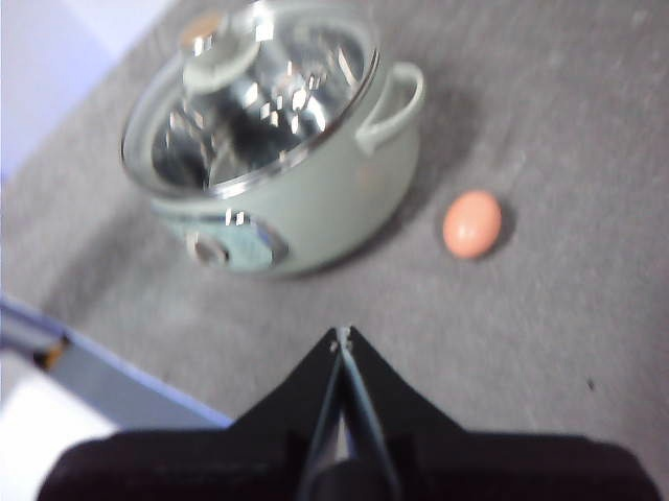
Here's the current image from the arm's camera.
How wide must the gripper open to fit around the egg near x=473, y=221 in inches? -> 1.7 inches
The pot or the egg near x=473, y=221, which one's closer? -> the egg
